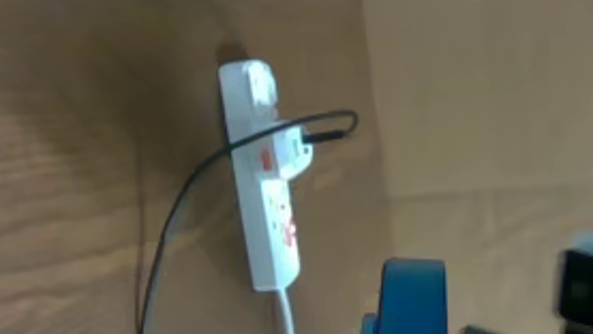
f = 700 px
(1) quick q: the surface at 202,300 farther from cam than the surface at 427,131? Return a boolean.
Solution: false
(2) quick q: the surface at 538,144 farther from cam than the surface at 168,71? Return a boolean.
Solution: true
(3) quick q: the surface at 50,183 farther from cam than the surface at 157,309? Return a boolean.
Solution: false
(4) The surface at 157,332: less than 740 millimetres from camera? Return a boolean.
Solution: true
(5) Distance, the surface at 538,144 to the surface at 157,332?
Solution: around 602 millimetres
